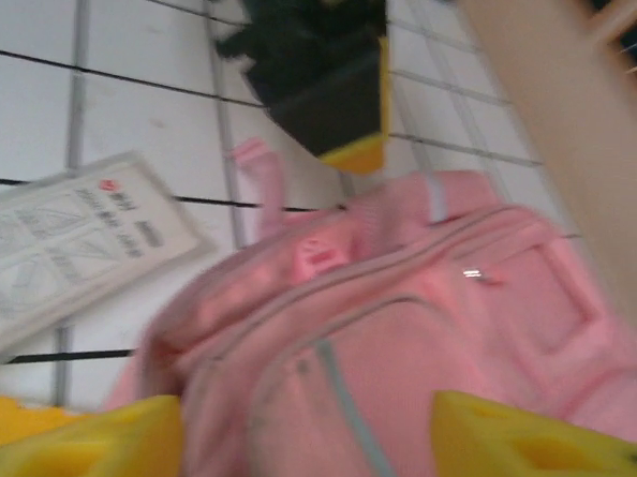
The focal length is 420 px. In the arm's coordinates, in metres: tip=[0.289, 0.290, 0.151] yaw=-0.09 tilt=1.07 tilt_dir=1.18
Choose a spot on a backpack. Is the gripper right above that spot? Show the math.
Backpack: pixel (307, 352)
Where the gripper would land: (166, 465)
Gap right in the image: about 0.050 m
Gap up in the image: about 0.047 m
Image right, in the arm's axes = (cos(yaw), sin(yaw)) = (cos(-0.09), sin(-0.09)) = (0.996, -0.090)
Image up, in the arm's axes = (-sin(yaw), cos(yaw)) = (0.090, 0.996)
Move = gap right * image right + gap up * image up = 0.050 * (0.996, -0.090) + 0.047 * (0.090, 0.996) = (0.054, 0.042) m
Goal = tip + move = (0.289, 0.290) + (0.054, 0.042) = (0.343, 0.332) m
Distance to move = sqrt(0.054^2 + 0.042^2) = 0.068 m
Lined up (within 0.02 m)? 0.068 >= 0.02, so no
